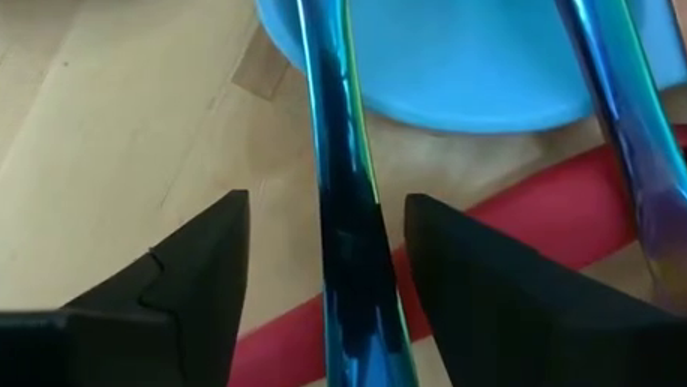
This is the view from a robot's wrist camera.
### Would it be a mistake to describe the iridescent purple-blue stick at <329, 110> as being to the left of the red handle at <519, 213> in this photo?
no

### In a horizontally mirrored copy of this shot, the red handle at <519, 213> sits on which side of the iridescent purple-blue stick at <329, 110>, right or left?
left

